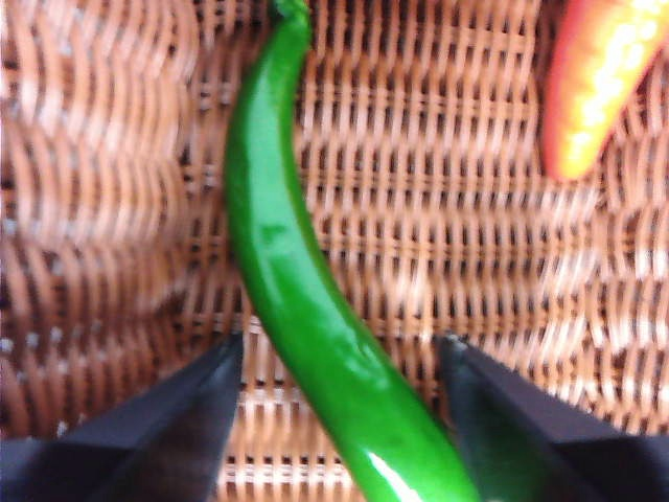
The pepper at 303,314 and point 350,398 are 0.024 metres apart.
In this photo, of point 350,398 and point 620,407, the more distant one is point 620,407.
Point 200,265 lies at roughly 0.140 metres from the camera.
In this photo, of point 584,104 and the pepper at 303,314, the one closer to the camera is the pepper at 303,314.
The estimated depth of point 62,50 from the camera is 0.096 metres.
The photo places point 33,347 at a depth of 0.092 metres.
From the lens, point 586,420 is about 0.084 metres away.
